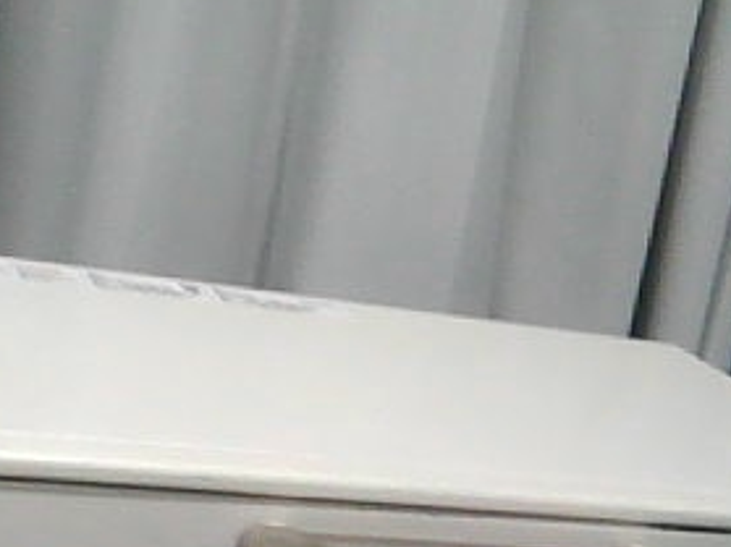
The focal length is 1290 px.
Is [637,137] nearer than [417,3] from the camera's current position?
No

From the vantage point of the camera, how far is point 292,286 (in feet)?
2.21

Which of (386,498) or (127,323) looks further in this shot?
(127,323)

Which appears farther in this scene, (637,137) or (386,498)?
(637,137)

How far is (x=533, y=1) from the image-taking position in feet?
2.23

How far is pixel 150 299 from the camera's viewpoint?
492 mm

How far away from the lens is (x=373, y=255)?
67.1 centimetres

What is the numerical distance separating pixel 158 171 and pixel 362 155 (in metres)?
0.10

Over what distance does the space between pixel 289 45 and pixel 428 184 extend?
10.0cm

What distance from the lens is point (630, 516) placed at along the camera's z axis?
1.300ft

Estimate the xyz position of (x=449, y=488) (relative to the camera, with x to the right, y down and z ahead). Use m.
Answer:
(0.024, 0.062, 0.374)

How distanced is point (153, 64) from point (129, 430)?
289 millimetres

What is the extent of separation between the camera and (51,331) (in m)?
0.43

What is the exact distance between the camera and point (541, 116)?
70.1 centimetres

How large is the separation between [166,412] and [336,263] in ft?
0.98

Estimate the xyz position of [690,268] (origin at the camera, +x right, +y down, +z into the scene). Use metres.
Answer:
(0.184, -0.003, 0.745)

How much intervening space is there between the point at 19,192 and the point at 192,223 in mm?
86

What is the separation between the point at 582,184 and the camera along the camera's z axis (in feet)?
2.36

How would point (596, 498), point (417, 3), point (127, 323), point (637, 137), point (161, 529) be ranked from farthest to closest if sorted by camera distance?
point (637, 137)
point (417, 3)
point (127, 323)
point (596, 498)
point (161, 529)

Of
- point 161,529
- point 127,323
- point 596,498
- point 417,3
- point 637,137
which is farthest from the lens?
point 637,137

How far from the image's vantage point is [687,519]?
404 mm

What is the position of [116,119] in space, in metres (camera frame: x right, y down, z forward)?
(-0.118, -0.073, 0.611)

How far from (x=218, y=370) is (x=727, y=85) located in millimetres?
401
